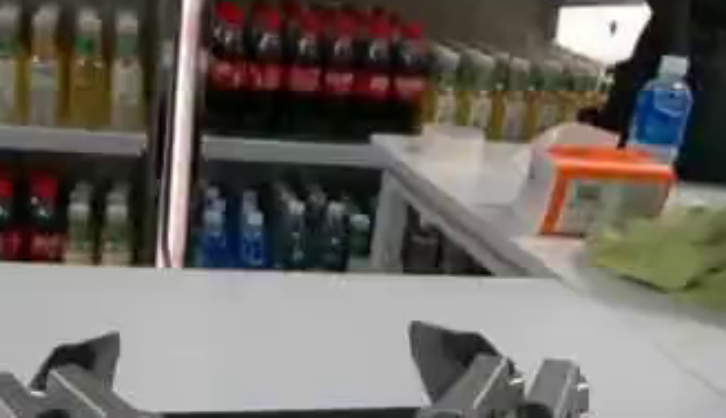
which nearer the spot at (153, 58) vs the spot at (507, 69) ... the spot at (153, 58)
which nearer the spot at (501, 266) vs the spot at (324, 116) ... the spot at (501, 266)
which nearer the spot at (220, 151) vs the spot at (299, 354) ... the spot at (299, 354)
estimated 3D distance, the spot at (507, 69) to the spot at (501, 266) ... 0.7 m
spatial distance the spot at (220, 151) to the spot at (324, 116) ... 0.2 m
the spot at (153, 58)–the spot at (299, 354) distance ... 0.9 m
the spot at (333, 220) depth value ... 1.5 m
